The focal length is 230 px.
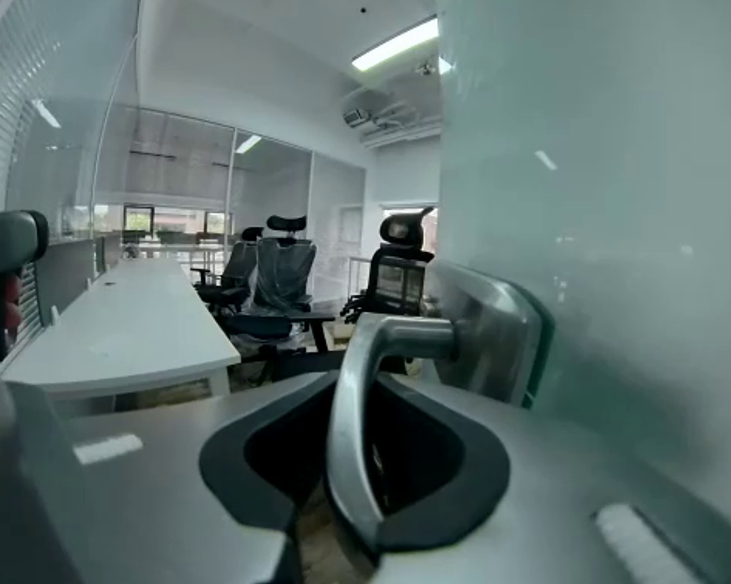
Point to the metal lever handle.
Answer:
(346, 448)

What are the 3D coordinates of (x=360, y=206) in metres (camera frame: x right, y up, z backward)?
(-0.090, 1.623, -4.211)

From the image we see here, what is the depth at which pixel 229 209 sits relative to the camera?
8.668 feet

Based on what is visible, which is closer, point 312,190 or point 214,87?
point 214,87

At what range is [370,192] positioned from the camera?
4.248 m

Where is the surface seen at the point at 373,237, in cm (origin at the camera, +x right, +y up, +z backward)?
(15.2, 107.8, -449.0)

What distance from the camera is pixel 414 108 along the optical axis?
3.043m

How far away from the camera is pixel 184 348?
56.3 centimetres

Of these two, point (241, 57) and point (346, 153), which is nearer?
point (241, 57)

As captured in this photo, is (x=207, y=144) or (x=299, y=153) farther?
(x=299, y=153)

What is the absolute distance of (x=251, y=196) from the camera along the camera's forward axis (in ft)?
9.159

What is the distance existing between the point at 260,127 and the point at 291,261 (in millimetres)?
2274

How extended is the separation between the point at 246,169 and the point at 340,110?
2.062 meters

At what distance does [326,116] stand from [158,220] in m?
2.988

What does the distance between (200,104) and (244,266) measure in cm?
212.5

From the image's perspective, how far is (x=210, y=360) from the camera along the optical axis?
53.9 centimetres

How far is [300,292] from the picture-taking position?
179.9cm

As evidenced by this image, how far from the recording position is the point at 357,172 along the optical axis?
13.038 ft
